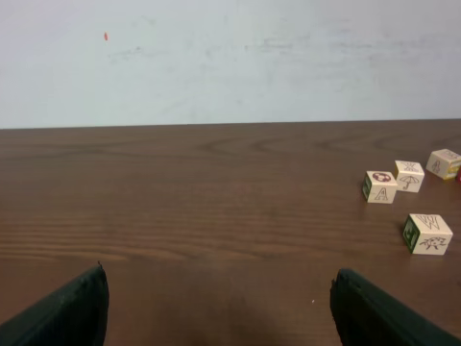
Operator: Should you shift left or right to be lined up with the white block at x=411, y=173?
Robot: Right.
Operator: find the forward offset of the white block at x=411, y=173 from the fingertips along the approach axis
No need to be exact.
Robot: Roughly 11 in.
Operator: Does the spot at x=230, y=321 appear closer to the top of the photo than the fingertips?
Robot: No.
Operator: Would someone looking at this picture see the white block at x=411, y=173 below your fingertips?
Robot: No.
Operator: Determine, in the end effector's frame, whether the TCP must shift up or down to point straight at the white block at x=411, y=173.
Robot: Down.
